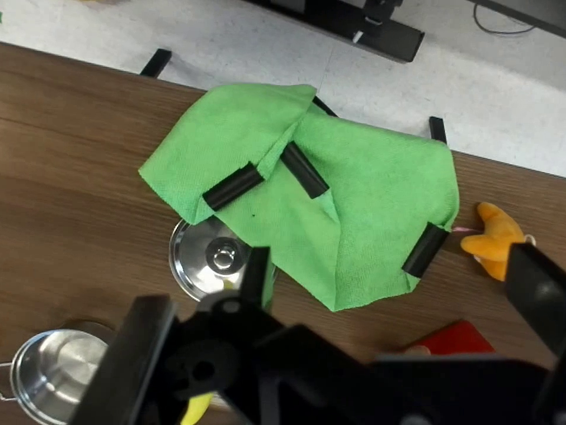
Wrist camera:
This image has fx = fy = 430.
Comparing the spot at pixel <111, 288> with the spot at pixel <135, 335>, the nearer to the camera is the spot at pixel <135, 335>.
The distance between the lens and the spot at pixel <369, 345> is 40 centimetres.
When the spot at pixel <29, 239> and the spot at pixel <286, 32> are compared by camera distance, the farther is the spot at pixel <286, 32>.
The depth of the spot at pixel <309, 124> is 36 centimetres.
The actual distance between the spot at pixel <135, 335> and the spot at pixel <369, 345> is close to 33 centimetres.
